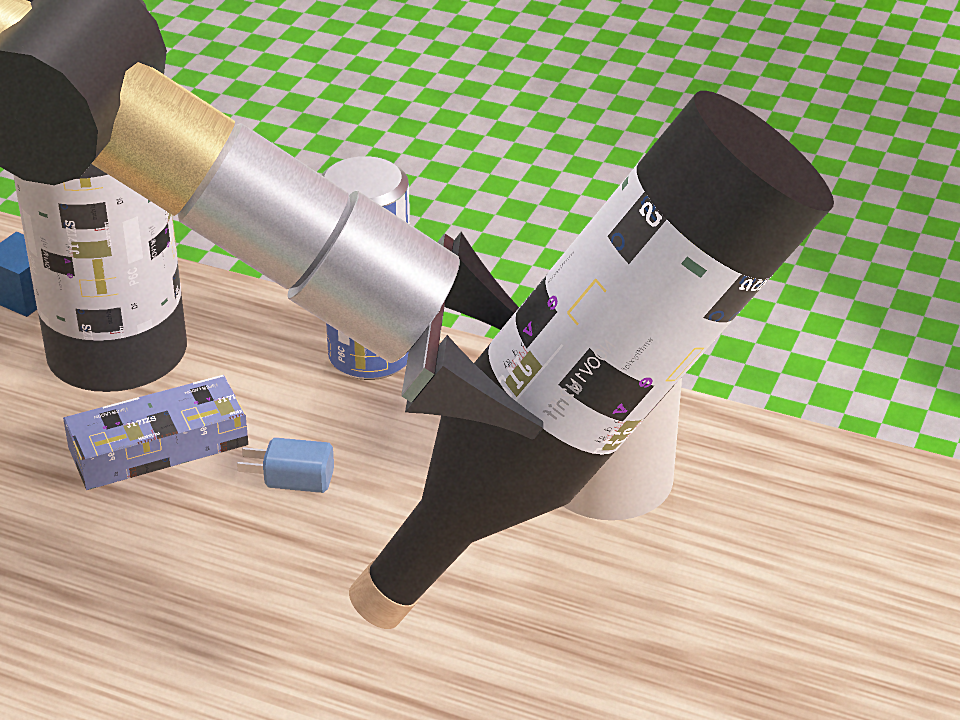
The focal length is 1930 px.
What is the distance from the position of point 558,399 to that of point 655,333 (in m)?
0.053

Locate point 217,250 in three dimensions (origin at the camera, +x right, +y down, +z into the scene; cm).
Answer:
(-37.0, -15.5, 272.5)

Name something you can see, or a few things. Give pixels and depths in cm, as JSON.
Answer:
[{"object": "box", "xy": [155, 431], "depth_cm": 111.4}]

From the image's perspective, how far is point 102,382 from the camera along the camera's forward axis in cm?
117.7

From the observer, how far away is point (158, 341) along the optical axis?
1.176 metres

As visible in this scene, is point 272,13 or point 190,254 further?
point 272,13

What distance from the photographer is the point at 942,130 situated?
9.760ft

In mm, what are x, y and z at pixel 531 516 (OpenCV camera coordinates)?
(24, 72, 891)

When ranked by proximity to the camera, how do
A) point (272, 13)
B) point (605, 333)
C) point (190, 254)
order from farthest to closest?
point (272, 13) > point (190, 254) > point (605, 333)

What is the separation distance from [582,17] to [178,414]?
7.357ft

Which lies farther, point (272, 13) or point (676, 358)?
point (272, 13)

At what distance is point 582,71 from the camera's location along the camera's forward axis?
3.115 meters

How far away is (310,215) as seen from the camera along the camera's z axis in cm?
82.8

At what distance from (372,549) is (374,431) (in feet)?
0.330

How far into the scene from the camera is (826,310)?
2.615m

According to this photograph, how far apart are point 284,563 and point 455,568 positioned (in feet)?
0.310

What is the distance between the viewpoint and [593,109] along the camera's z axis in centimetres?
302.3

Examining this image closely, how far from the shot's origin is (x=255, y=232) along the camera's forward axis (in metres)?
0.826
